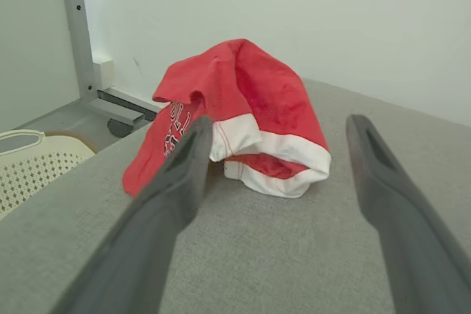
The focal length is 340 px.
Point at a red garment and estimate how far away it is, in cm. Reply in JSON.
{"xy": [229, 84], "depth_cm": 26.4}
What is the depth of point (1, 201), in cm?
70.4
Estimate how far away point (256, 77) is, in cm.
31.3
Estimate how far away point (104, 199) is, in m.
0.296
